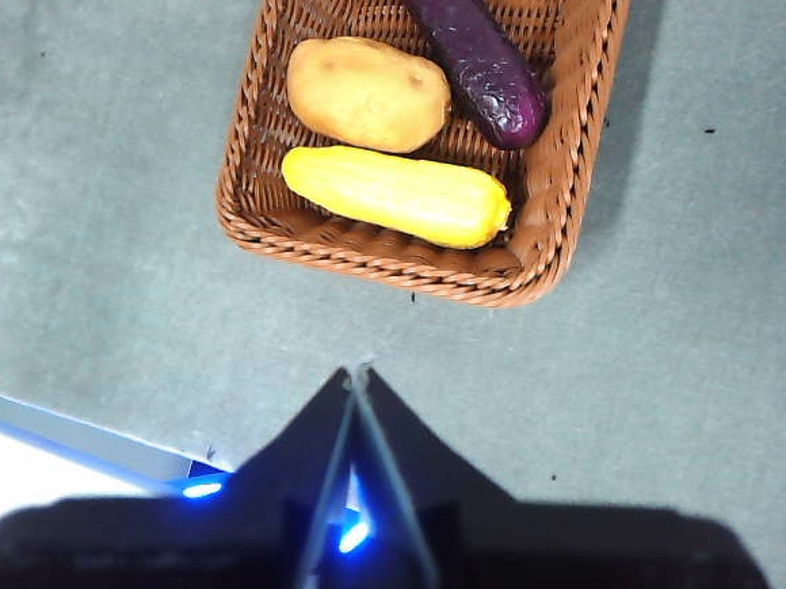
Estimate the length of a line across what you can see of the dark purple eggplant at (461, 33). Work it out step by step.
Real size ≈ 3.4 cm
Edge pixels: (434, 52), (489, 15)
Size in the image = √((489 − 434)² + (52 − 15)²) = 66 px
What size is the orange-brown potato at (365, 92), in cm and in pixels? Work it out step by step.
Real size ≈ 9.1 cm
Edge pixels: (288, 73), (448, 113)
Size in the image = √((448 − 288)² + (113 − 73)²) = 165 px
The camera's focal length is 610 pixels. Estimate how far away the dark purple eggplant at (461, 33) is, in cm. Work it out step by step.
Distance = focal length × real size / size in the image = 610 × 3.4 / 66 = 31.4 cm
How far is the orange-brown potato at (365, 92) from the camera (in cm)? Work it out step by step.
Distance = focal length × real size / size in the image = 610 × 9.1 / 165 = 33.6 cm
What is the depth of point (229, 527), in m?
0.054
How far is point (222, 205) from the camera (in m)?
0.336
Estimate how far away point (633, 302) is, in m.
0.335
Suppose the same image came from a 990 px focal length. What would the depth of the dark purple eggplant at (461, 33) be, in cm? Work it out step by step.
Distance = focal length × real size / size in the image = 990 × 3.4 / 66 = 51.0 cm
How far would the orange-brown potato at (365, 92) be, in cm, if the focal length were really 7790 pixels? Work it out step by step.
Distance = focal length × real size / size in the image = 7790 × 9.1 / 165 = 429.6 cm
